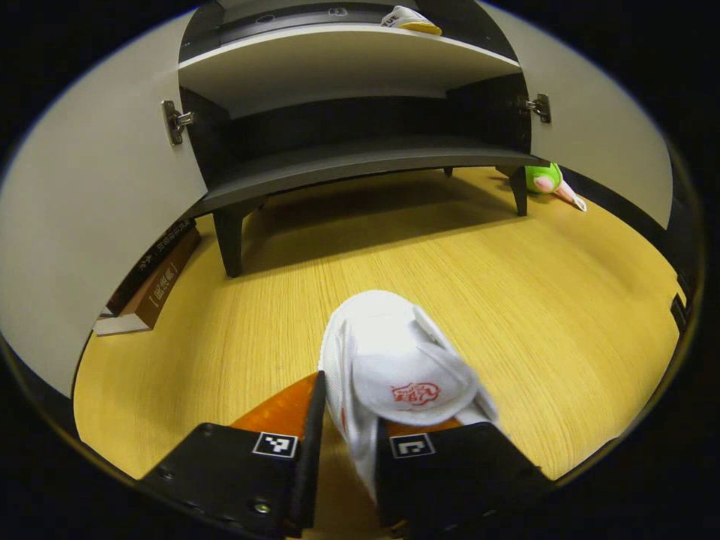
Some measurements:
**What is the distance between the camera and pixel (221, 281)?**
Roughly 11.1 inches.

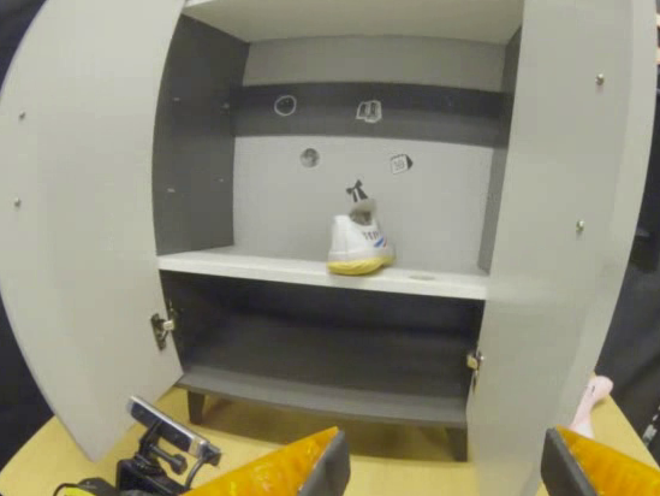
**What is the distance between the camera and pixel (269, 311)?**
Roughly 31.8 inches.

